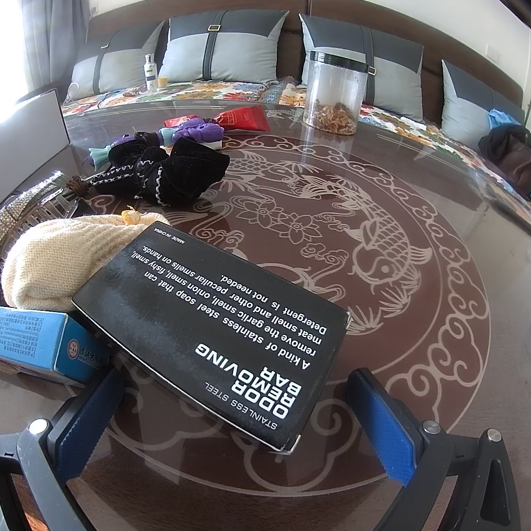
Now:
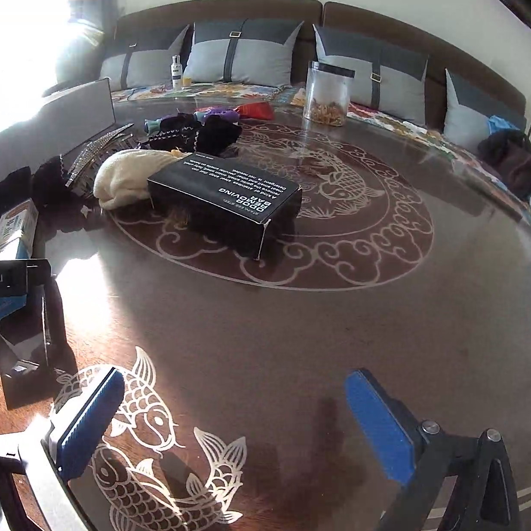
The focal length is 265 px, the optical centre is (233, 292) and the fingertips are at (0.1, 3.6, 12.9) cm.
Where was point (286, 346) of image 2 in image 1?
out of view
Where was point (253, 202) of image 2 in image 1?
[267, 389]
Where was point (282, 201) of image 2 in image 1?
[321, 374]
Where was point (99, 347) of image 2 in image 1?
out of view
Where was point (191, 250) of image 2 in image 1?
[164, 431]
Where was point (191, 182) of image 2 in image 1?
[145, 323]
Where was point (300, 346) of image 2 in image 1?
out of view
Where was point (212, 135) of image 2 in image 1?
[182, 174]
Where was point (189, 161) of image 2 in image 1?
[142, 249]
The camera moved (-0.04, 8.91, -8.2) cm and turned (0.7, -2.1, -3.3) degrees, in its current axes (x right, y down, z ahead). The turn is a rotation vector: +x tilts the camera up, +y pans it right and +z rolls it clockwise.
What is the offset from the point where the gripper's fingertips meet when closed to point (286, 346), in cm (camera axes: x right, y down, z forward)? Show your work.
Match in image 1: out of view, so can't triangulate
Depth by eye ≈ 14.0 cm
Right of the camera = (x − centre x) × depth / focal length = (286 − 233) × 14.0 / 265 = 2.8 cm
Down from the camera = (y − centre y) × depth / focal length = (346 − 292) × 14.0 / 265 = 2.9 cm
From the fingertips = (right, down, depth) − fingertips = (2.8, 2.9, 14.0) − (0.1, 3.6, 12.9) = (2.7, -0.7, 1.1) cm
Between the fingers? maybe
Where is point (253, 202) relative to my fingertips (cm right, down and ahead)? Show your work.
Match in image 1: (267, 389)
Lens distortion: small
With the camera's turn undone = (267, 389) rotated by (-0.7, 2.1, 3.3) degrees = (271, 395)
Shift in y = 395 − 202 = 193 px
Pixels from centre = 395 − 292 = 103 px
Depth = (focal length × move down − pixels from centre × move ahead) / shift = (265 × 8.91 − 103 × (-8.2)) / 193 = (2361.15 − (-844.6)) / 193 = 3205.75 / 193 = 16.6 cm
Right of the camera ≈ 1.3 cm
Down from the camera ≈ -5.9 cm
From the fingertips = (right, down, depth) − fingertips = (1.3, -5.9, 16.6) − (0.1, 3.6, 12.9) = (1.2, -9.5, 3.7) cm
Between the fingers? no
